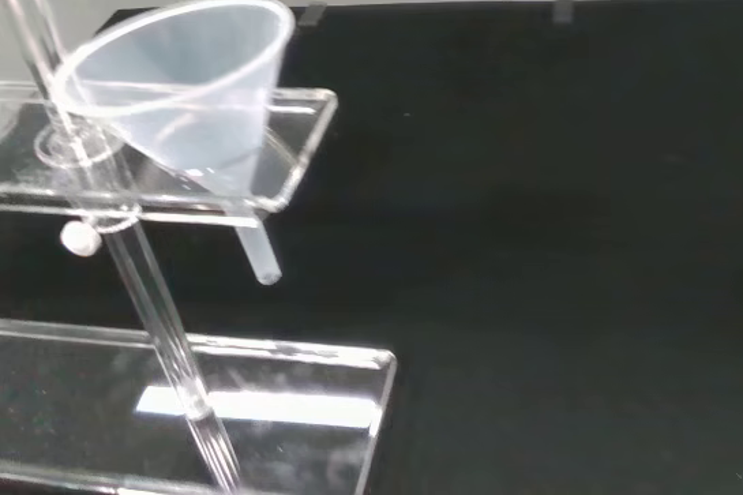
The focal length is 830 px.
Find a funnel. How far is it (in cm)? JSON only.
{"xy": [180, 78], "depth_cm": 34.6}
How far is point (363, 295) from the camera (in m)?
0.516
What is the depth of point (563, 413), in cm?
43.5
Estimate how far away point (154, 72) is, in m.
0.340
